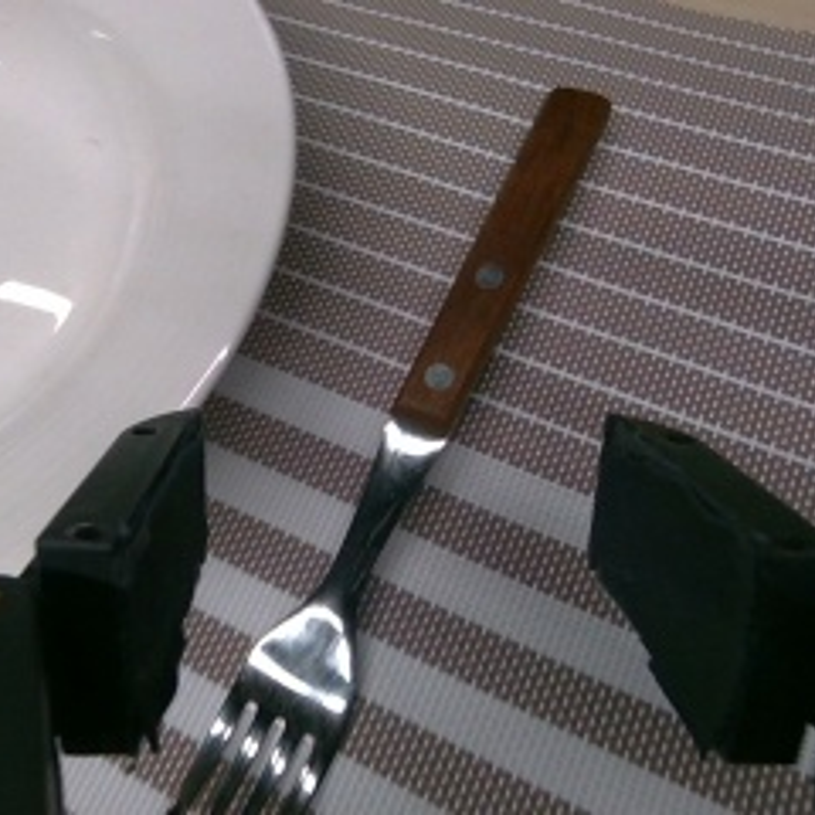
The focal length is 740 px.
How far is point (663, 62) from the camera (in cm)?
19.8
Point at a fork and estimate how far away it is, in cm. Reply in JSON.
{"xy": [273, 741], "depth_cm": 14.7}
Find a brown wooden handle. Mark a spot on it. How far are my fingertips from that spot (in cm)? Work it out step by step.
Where the fingertips would meet: at (386, 450), depth ≈ 11.2 cm
Brown wooden handle: at (572, 120), depth ≈ 18.2 cm
Ahead = object depth − fingertip depth = 18.2 − 11.2 = 7.0 cm
Right of the fingertips ≈ 5.2 cm
Down from the fingertips ≈ -7.8 cm
Distance = √(ahead² + right² + down²) = √(7.0² + 5.2² + (-7.8)²) = 11.7 cm
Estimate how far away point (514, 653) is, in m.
0.148
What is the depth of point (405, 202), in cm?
19.1
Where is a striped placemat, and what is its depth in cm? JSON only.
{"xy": [755, 297], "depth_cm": 16.9}
